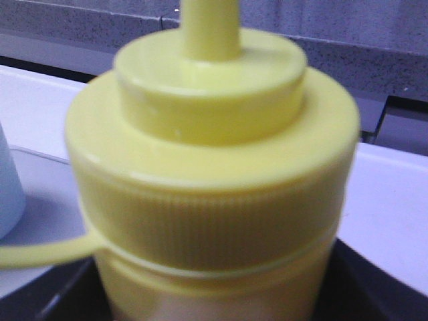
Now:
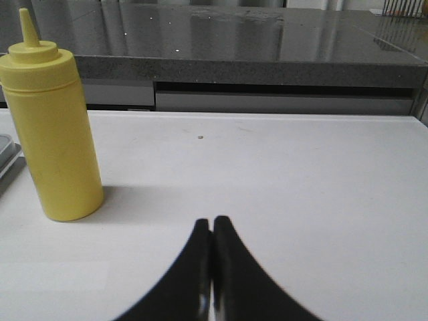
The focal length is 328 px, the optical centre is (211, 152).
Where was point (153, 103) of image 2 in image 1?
[374, 129]
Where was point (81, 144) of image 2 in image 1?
out of view
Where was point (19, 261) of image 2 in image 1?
out of view
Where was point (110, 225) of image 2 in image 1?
out of view
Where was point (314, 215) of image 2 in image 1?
out of view
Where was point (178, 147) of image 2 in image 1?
out of view
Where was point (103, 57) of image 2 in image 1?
[314, 40]
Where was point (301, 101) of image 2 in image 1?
out of view
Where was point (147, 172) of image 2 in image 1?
out of view
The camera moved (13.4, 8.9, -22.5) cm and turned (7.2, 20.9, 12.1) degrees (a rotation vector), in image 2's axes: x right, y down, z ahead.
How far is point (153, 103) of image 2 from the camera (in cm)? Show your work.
Same point in image 1: (374, 129)
Lens distortion: small
With the camera's turn undone = (374, 129) rotated by (-7.2, -20.9, -12.1) degrees = (240, 152)
Parallax in x = 240 - 153 = 87 px
Pixels from centre = 240 - 211 = 29 px
Depth = (focal length * move right - pixels from centre * move ahead) / parallax = (328 * 13.4 - 29 * (-22.5)) / 87 = (4395.2 - (-652.5)) / 87 = 5047.7 / 87 = 58.0 cm
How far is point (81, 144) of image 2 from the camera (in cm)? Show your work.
Same point in image 1: out of view, so can't triangulate
Depth by eye: about 31.5 cm
